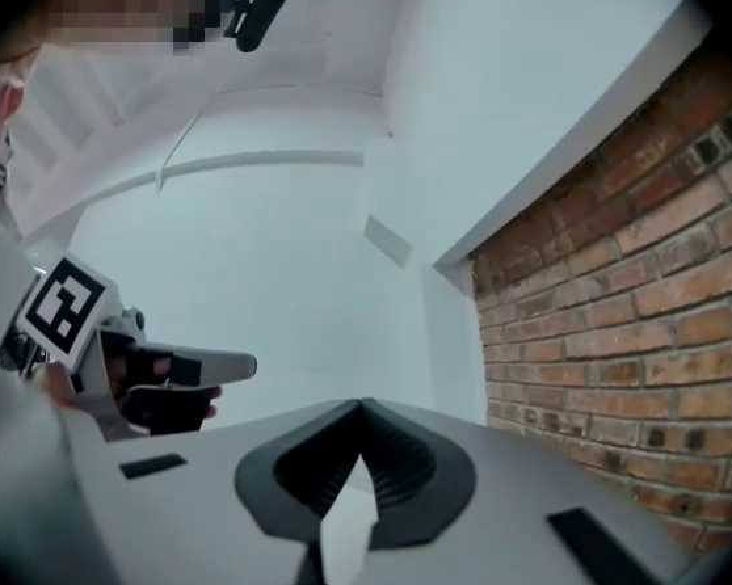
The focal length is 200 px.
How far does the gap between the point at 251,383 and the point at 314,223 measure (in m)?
0.703

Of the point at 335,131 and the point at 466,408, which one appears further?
the point at 335,131

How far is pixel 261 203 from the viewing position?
82.7cm

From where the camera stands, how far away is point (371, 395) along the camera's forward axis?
2.191 ft

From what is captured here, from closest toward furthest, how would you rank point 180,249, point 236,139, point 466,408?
point 466,408
point 180,249
point 236,139

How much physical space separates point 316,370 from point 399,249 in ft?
1.843

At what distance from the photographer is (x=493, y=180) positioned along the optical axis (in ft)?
1.242

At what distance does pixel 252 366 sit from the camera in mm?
161

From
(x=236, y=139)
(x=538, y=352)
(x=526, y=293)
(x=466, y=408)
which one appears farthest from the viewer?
(x=236, y=139)

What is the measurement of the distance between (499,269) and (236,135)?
5.016ft

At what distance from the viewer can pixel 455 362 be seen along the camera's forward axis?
60.7cm

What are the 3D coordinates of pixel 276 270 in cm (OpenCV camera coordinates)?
(-36.1, -8.9, 74.7)

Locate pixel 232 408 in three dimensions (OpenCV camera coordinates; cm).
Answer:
(-47.8, 41.8, 56.1)

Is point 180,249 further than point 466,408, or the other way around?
point 180,249

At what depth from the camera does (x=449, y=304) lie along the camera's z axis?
665 millimetres

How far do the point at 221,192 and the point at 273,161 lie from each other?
32.6 cm

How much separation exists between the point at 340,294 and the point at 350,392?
1.222ft

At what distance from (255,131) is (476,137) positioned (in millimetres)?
1232

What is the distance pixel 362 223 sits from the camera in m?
0.884

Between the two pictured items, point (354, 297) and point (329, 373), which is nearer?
point (329, 373)

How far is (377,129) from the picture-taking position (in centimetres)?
106.6

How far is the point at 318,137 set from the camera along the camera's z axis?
958 mm

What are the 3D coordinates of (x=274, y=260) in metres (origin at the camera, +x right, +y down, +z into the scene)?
(-0.373, -0.134, 0.759)
